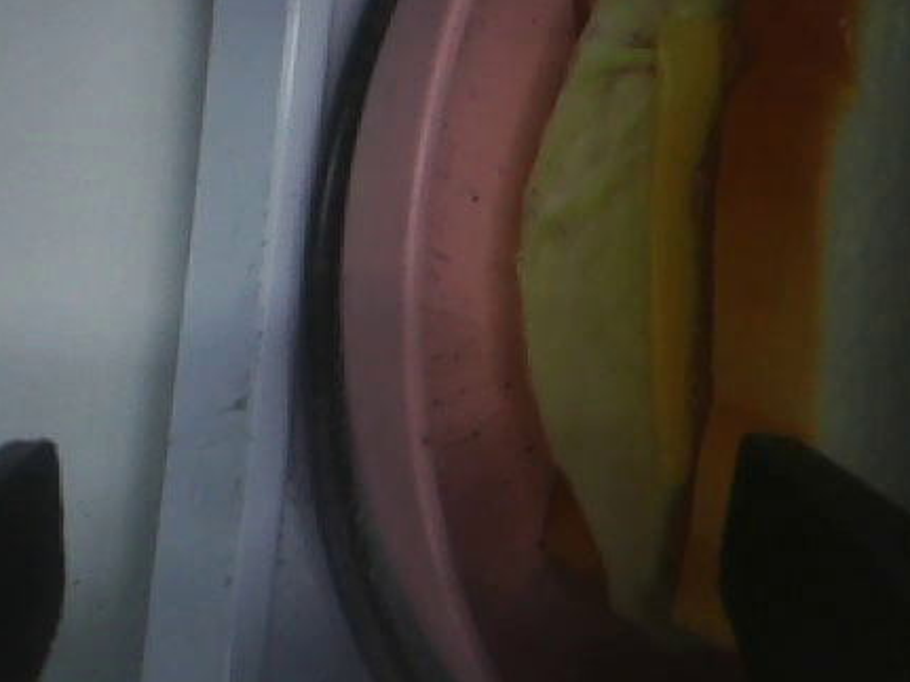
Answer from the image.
(1) Find the distance between the sandwich located at <714, 258> and the camera. [centimeters] Number only.
Solution: 18.9
(2) Left/right offset of the sandwich located at <714, 258> with respect to the end effector (centimeters)? Number only. Use signs: + is right.
Solution: +5.8
